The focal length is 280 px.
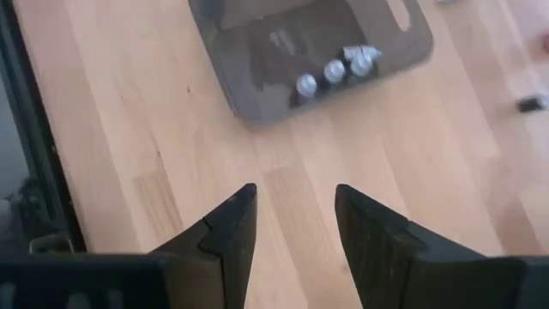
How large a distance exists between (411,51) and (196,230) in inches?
14.05

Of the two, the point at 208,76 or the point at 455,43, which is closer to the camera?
the point at 208,76

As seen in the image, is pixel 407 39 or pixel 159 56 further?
pixel 407 39

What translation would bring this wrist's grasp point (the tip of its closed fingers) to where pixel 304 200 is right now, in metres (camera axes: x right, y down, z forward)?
(0.022, 0.032, 0.195)

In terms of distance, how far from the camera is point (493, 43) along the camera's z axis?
1.142ft

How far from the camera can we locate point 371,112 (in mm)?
323

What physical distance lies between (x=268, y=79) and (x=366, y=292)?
0.871ft

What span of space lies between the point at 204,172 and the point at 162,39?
0.514ft

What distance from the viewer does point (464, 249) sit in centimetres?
6.1

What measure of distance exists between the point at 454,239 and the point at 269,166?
227mm

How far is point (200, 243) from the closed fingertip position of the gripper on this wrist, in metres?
0.054

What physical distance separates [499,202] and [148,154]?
1.327ft

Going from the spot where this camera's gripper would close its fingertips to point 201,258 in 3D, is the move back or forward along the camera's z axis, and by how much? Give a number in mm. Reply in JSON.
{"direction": "back", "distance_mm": 54}

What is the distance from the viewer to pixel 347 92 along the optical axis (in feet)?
1.062

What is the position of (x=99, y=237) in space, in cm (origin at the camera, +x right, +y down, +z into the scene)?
(-17.8, 8.5, 28.1)

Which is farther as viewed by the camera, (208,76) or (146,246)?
(208,76)

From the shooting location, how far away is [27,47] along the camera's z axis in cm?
29.6

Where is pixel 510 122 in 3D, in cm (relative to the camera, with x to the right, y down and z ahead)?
(29.1, -3.9, 33.8)

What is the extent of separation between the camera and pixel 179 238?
65 millimetres

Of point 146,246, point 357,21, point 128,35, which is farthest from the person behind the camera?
point 357,21

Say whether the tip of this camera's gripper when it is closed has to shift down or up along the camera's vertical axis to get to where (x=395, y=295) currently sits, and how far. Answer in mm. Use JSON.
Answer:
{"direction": "down", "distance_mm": 17}

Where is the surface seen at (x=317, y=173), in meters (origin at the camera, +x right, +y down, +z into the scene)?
(0.048, 0.021, 0.309)

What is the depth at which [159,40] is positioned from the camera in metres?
0.310

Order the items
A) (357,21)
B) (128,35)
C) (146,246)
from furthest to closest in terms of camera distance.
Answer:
(357,21) > (128,35) > (146,246)

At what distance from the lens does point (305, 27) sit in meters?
0.326

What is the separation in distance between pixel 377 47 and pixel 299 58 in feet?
0.316

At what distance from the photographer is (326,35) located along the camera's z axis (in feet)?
1.076
